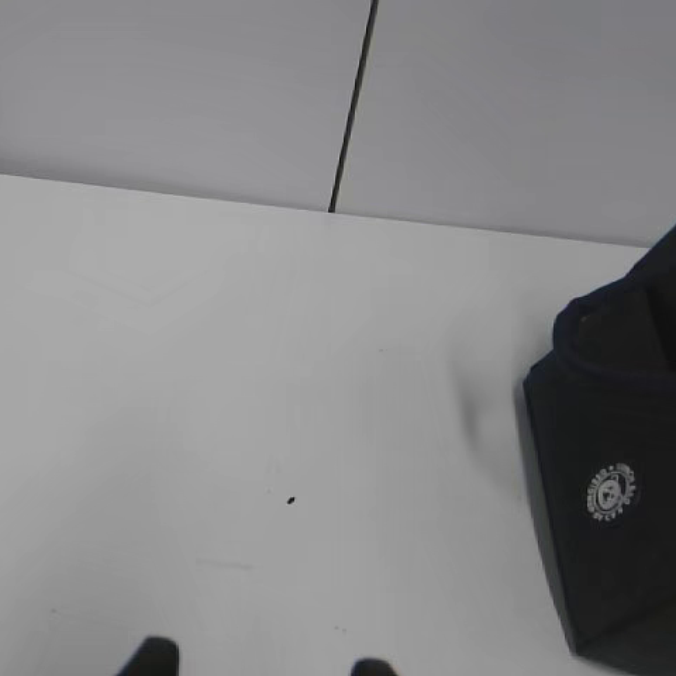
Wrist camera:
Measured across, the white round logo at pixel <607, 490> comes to 0.9 inches.
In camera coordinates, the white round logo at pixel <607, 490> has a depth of 13.2 inches.
